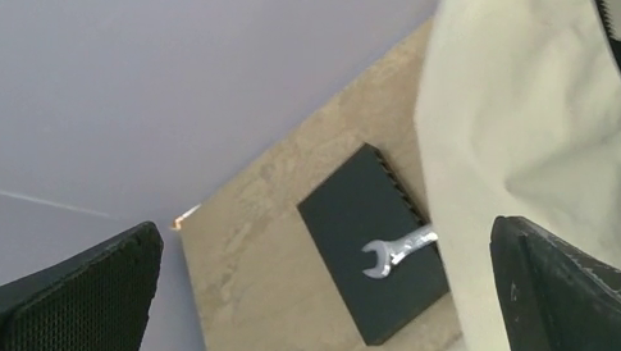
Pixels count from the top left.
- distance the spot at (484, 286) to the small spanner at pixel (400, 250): 12 centimetres
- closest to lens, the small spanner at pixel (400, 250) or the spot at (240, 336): The small spanner at pixel (400, 250)
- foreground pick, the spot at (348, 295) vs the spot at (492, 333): The spot at (492, 333)
